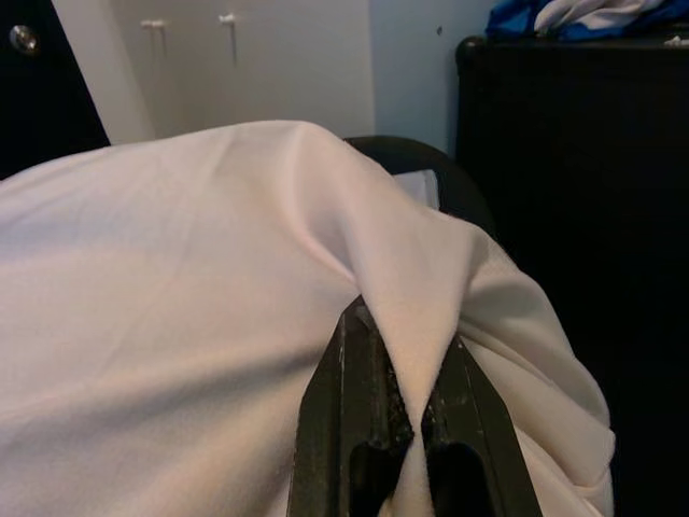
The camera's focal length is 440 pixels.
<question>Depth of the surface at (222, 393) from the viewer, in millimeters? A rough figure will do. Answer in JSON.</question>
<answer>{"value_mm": 89}</answer>
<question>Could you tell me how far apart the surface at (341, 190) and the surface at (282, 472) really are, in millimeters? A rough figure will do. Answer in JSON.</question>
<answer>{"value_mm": 74}</answer>
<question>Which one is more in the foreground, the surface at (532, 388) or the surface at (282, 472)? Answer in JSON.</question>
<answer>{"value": "surface at (282, 472)"}</answer>
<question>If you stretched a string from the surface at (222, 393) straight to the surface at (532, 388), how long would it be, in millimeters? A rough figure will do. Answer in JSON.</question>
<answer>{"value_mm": 80}</answer>
